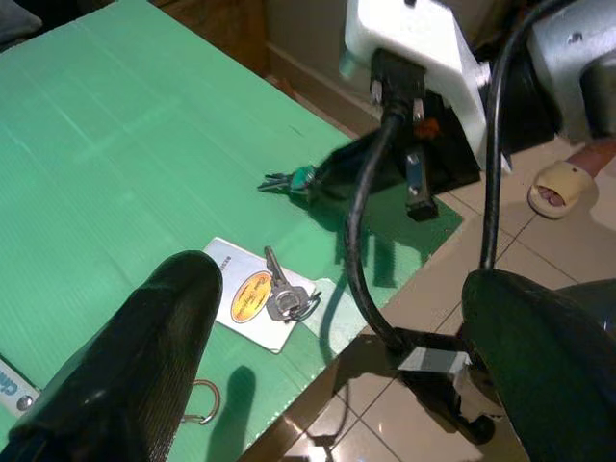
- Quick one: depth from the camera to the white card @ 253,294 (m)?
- ~0.250 m
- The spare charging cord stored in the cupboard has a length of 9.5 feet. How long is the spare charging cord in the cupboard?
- 9.5 feet
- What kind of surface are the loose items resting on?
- They are resting on a green tabletop or mat.
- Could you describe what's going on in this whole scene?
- Two dark gripper fingers reach in from the bottom of the view, over a green surface where a key lies on a white card. Across from them, a black and white robot arm with cables reaches toward the surface, its tip close to another small metal item. A shiny tiled floor shows beyond the edge.
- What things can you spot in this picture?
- I can see a white card with an orange oval, some keys, a metal ring, black gripper fingers, a black and white robot arm and some dark cables.
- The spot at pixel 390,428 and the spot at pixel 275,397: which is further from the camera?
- the spot at pixel 390,428
